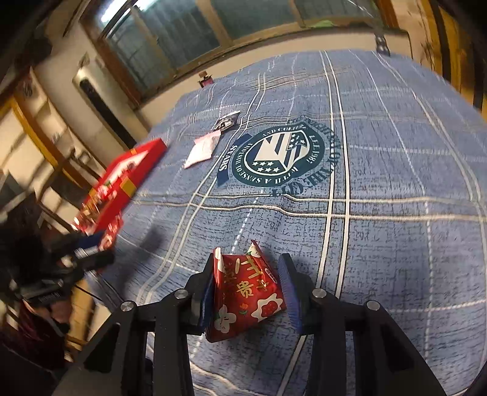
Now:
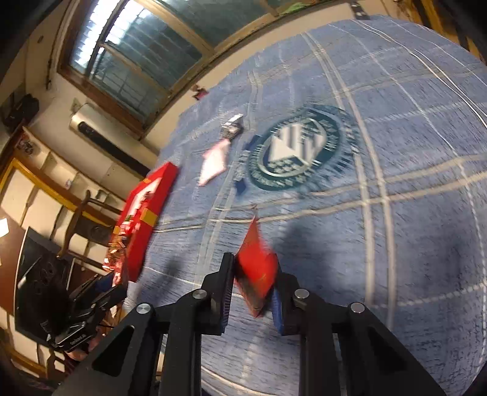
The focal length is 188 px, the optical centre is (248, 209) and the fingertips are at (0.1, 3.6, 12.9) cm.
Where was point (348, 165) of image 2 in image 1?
[323, 180]
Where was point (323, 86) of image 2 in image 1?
[323, 105]
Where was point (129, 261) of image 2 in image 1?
[100, 225]
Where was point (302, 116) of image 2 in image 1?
[295, 127]
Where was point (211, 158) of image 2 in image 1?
[200, 145]
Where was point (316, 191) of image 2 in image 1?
[289, 194]
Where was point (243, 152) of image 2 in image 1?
[233, 146]
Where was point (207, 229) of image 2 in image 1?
[186, 212]
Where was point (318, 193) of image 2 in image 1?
[290, 196]
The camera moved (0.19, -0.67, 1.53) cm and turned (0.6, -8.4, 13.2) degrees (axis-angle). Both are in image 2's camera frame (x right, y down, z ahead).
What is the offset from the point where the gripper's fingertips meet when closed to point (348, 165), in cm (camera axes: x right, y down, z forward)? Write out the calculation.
In image 1: (323, 180)
Lens distortion: too large to triangulate
Depth: about 13.4 cm
Right of the camera: about 8.2 cm
Down from the camera: about -3.6 cm
Offset = (right, down, depth) - fingertips = (8.2, -3.6, 13.4) - (0.1, 3.6, 12.9) = (8.1, -7.2, 0.5) cm
Between the fingers? no
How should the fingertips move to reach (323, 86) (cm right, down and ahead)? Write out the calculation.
In image 1: (323, 105)
Lens distortion: too large to triangulate
Depth: about 20.9 cm
Right of the camera: about 10.8 cm
Down from the camera: about -17.6 cm
Offset = (right, down, depth) - fingertips = (10.8, -17.6, 20.9) - (0.1, 3.6, 12.9) = (10.7, -21.2, 8.0) cm
Between the fingers? no
